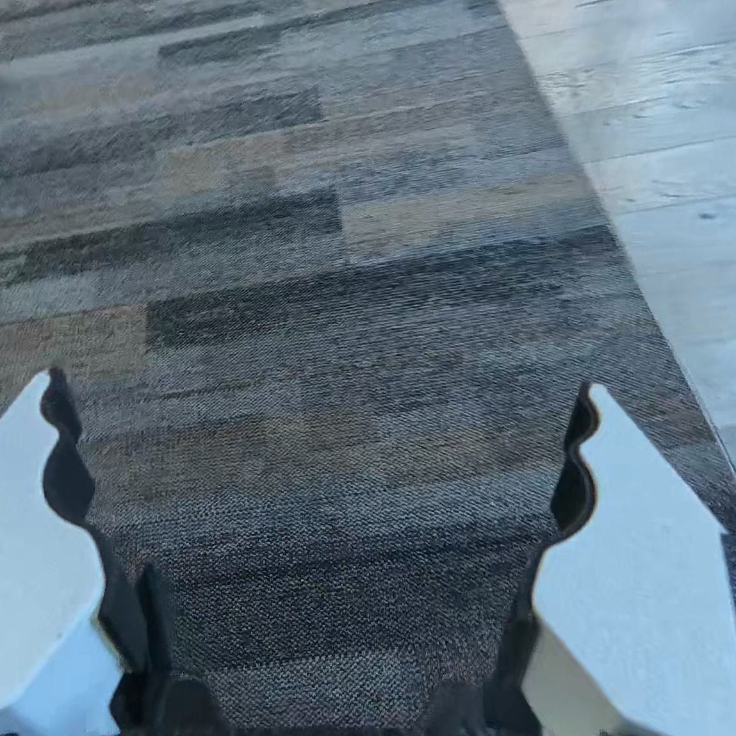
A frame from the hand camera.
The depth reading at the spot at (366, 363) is 1035 mm.
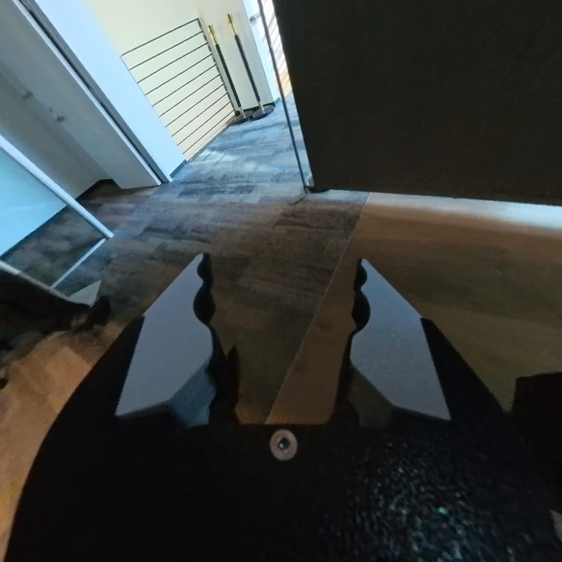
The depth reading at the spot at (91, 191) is 3820 mm.
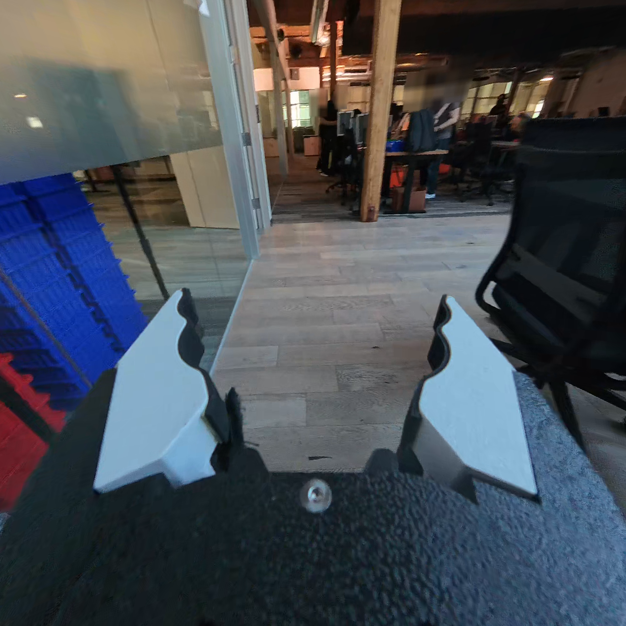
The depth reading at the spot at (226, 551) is 43 mm.
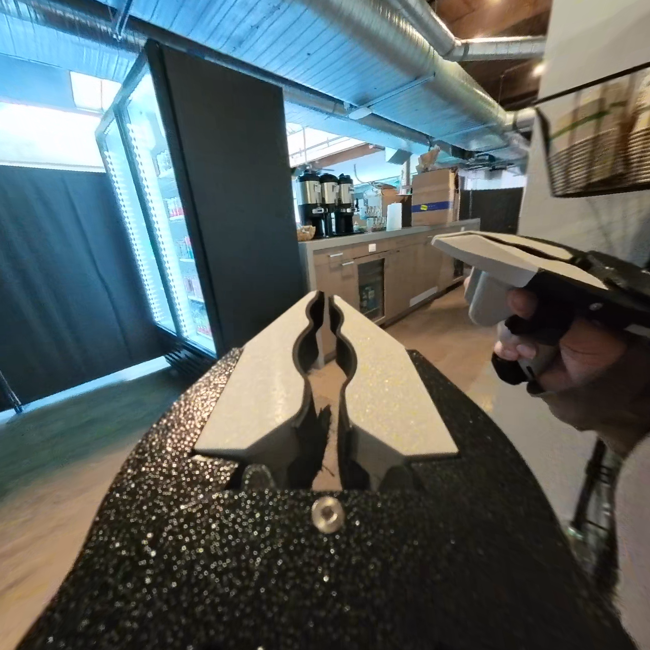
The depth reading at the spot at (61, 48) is 2017 mm.
